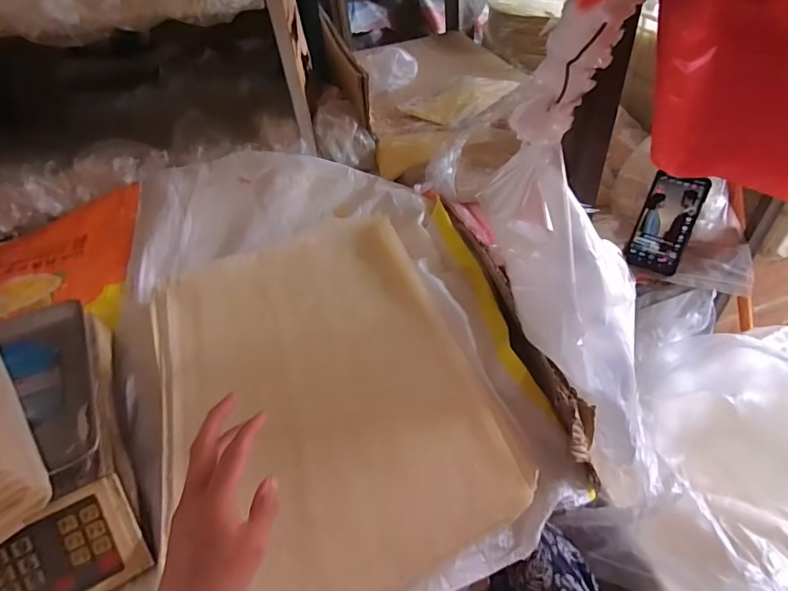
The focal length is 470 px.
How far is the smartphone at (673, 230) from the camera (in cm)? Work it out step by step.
Edges: (685, 178), (646, 271)
Physical span across the line of sight ≈ 14.9 cm
Apparent span = √((685 − 646)² + (271 − 178)²) = 101 px
Distance = focal length × physical span ÷ apparent span = 470 × 14.9 ÷ 101 = 69.3 cm
